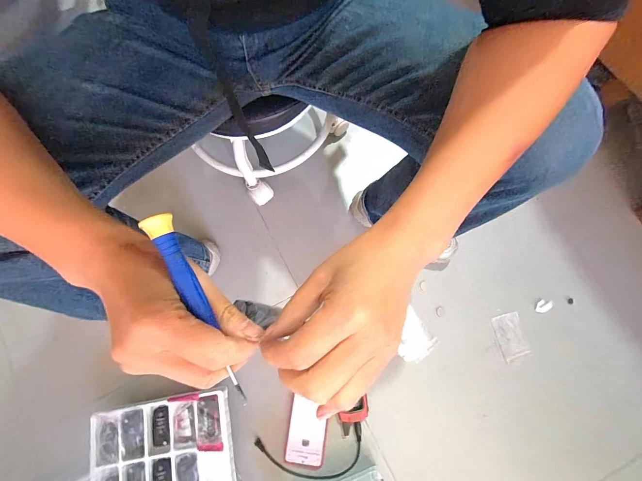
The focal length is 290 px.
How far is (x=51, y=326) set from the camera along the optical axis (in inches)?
25.45

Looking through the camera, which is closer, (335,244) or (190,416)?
(190,416)

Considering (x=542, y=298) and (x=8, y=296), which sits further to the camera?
(x=542, y=298)

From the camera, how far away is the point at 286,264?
65.2cm

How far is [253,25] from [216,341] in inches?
12.48

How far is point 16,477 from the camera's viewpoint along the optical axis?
0.544 m

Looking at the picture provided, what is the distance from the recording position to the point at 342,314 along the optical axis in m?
0.149

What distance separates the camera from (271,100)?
46.4 cm

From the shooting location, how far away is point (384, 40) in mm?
306

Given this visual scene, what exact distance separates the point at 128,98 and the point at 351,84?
24.5 centimetres

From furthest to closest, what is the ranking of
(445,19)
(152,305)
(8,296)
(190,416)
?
(190,416), (8,296), (445,19), (152,305)

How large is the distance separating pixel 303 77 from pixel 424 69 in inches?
6.30

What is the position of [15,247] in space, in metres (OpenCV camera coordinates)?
(-0.263, 0.006, 0.251)

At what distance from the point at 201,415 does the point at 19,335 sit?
0.449 m

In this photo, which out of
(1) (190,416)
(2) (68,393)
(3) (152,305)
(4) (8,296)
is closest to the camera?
(3) (152,305)

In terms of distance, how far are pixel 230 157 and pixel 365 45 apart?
1.588 feet

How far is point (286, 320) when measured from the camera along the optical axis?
185mm

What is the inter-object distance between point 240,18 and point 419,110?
210 mm

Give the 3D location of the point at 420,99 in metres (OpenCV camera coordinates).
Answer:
(0.102, -0.145, 0.298)

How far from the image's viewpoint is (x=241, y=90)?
40.0 cm

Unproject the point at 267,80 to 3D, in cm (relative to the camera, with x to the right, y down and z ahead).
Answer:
(-7.0, -21.0, 38.2)

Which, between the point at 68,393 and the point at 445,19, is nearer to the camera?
the point at 445,19

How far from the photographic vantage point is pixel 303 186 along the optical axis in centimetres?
68.9
